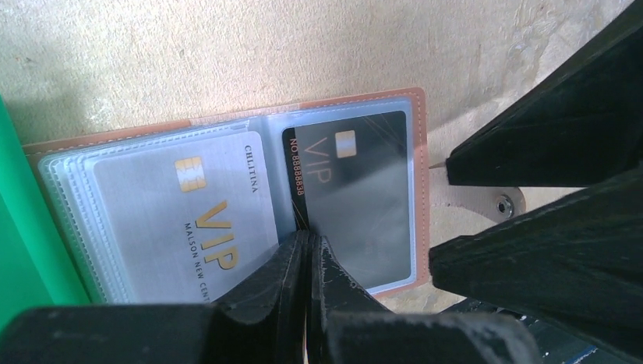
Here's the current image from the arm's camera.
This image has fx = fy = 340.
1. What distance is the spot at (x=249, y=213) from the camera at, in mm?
Seen from the camera, the spot at (x=249, y=213) lies at a depth of 128 mm.
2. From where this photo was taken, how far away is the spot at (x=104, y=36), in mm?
The depth of the spot at (x=104, y=36) is 115 mm.
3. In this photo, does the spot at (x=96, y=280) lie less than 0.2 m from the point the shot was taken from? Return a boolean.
true
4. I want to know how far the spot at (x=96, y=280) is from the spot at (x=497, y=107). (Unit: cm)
In the real scene, the spot at (x=96, y=280) and the spot at (x=497, y=107) are separated by 18.9 cm, point to point.
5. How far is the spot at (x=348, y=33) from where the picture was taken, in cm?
The spot at (x=348, y=33) has a depth from the camera of 13.9 cm.
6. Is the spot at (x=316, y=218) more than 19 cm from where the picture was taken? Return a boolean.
false
